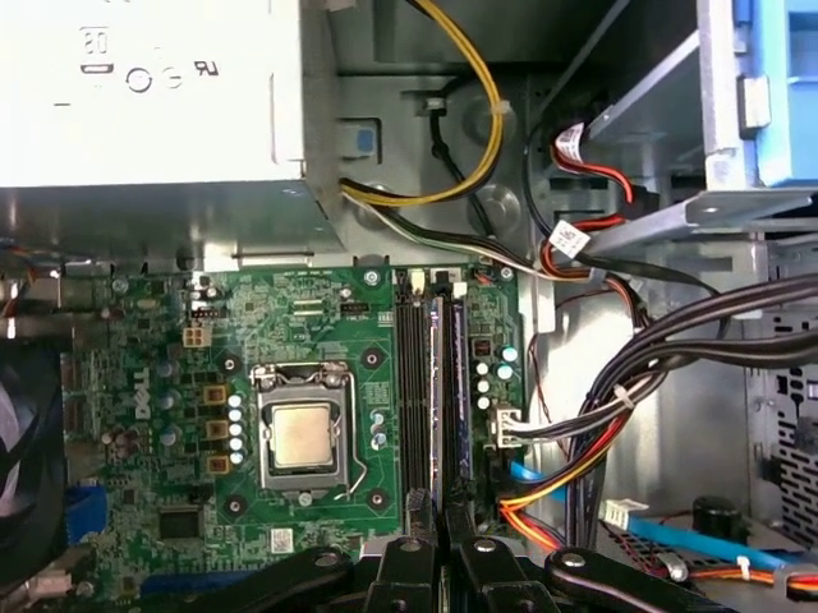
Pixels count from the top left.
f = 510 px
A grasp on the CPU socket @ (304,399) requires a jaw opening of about forty-nine millimetres.
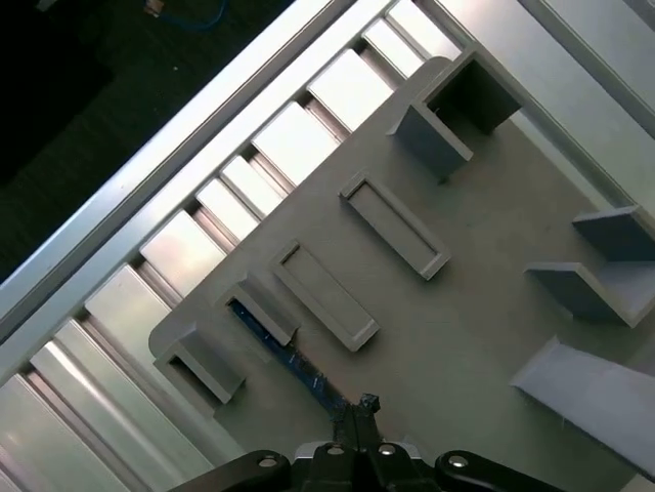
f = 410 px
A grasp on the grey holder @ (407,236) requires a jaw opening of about eighteen millimetres.
